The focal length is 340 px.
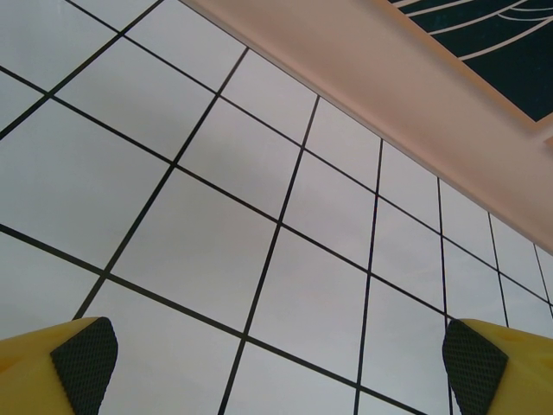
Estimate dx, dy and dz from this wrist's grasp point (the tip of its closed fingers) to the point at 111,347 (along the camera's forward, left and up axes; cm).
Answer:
(-0.1, 4.6, -0.4)

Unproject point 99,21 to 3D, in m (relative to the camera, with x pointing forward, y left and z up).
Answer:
(0.303, 0.157, 0.169)

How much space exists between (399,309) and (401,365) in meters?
0.050

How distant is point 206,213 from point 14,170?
12.5 cm

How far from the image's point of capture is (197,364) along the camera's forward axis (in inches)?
8.33

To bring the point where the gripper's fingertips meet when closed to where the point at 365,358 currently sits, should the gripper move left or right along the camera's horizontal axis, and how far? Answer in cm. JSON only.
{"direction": "right", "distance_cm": 7.2}

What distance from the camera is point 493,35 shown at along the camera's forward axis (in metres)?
0.354

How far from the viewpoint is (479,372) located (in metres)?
0.079

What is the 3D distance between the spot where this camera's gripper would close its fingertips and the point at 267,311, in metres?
0.163

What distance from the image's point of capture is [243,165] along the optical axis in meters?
0.305

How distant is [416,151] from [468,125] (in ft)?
0.225

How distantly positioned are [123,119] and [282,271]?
17.3cm

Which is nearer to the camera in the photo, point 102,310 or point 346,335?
point 102,310

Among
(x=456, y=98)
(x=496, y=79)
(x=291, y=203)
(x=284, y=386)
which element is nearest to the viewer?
(x=284, y=386)

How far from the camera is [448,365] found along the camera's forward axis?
0.091 meters

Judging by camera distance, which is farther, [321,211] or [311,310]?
[321,211]

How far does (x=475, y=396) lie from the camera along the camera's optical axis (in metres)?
0.080

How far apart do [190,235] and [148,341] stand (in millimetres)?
77

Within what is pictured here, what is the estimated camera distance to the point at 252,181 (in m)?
0.302

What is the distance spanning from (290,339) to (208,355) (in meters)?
0.063

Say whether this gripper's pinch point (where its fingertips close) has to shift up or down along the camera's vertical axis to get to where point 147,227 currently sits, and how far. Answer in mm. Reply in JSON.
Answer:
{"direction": "up", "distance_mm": 21}

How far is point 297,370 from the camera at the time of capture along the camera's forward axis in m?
0.241

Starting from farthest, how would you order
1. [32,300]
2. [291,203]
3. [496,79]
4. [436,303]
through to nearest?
[496,79], [436,303], [291,203], [32,300]

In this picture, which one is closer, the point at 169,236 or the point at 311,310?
the point at 169,236

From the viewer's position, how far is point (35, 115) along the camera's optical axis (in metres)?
0.235

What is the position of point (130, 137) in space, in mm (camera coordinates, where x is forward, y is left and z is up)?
(263, 111, 56)

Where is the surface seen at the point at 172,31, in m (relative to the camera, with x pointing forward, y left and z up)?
(0.340, 0.103, 0.178)
